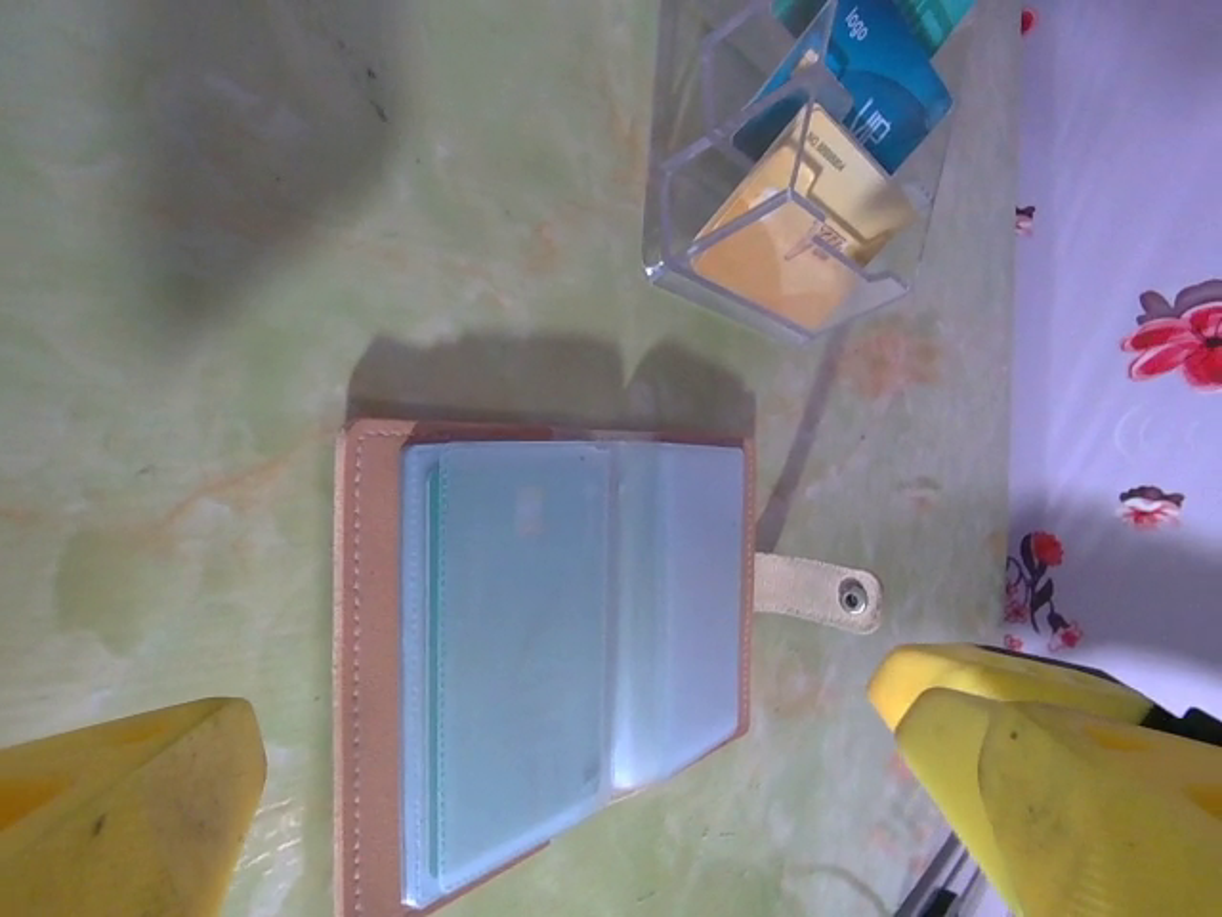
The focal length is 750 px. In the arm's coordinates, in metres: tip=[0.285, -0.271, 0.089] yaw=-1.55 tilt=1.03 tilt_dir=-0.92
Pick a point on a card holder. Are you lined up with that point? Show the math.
Card holder: at (554, 652)
Going straight down, the gripper lands at: (304, 618)
Gap right in the image ≈ 0.058 m
Gap up in the image ≈ -0.014 m
Image right, in the arm's axes = (cos(yaw), sin(yaw)) = (cos(-1.55), sin(-1.55)) = (0.021, -1.000)
Image up, in the arm's axes = (-sin(yaw), cos(yaw)) = (1.000, 0.021)
Move = gap right × image right + gap up × image up = 0.058 × (0.021, -1.000) + (-0.014) × (1.000, 0.021) = (-0.013, -0.058) m
Target = tip + move = (0.285, -0.271) + (-0.013, -0.058) = (0.272, -0.329) m
Length of the move = √((-0.013)² + (-0.058)²) = 0.059 m
Lined up (within 0.02 m)? 0.059 ≥ 0.02, so no
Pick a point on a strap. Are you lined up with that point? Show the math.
Strap: at (821, 589)
Going straight down, the gripper lands at: (304, 618)
Gap right in the image ≈ 0.173 m
Gap up in the image ≈ -0.012 m, after correcting for the viewing angle (in raw pixels, the point is above the landing spot)
Image right, in the arm's axes = (cos(yaw), sin(yaw)) = (cos(-1.55), sin(-1.55)) = (0.021, -1.000)
Image up, in the arm's axes = (-sin(yaw), cos(yaw)) = (1.000, 0.021)
Move = gap right × image right + gap up × image up = 0.173 × (0.021, -1.000) + (-0.012) × (1.000, 0.021) = (-0.008, -0.173) m
Target = tip + move = (0.285, -0.271) + (-0.008, -0.173) = (0.277, -0.444) m
Length of the move = √((-0.008)² + (-0.173)²) = 0.173 m
Lined up (within 0.02 m)? 0.173 ≥ 0.02, so no
